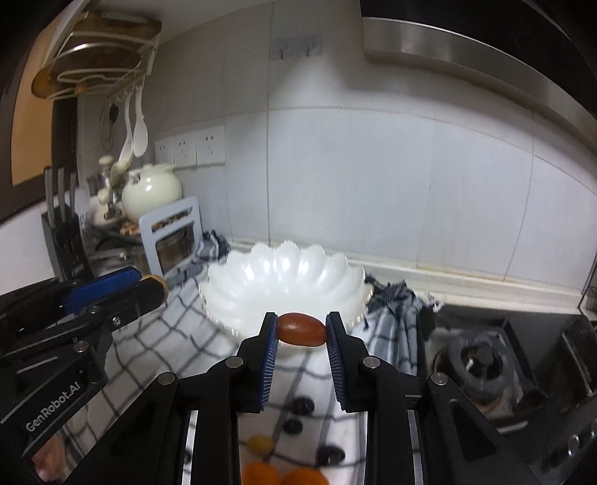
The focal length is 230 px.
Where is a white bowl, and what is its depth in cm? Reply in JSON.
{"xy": [284, 278], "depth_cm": 46.7}
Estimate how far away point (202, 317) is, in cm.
37.1
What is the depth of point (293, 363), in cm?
29.5
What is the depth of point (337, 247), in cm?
49.5
